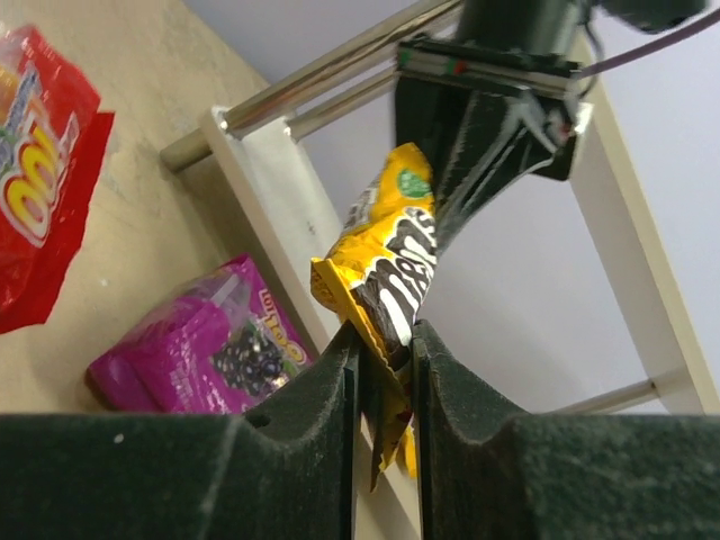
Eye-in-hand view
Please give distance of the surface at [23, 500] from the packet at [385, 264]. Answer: 11 centimeters
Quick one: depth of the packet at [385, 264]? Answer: 14 centimeters
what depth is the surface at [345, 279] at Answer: 12 centimeters
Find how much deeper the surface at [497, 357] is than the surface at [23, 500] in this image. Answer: 69 centimeters
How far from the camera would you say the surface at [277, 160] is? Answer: 51 centimeters
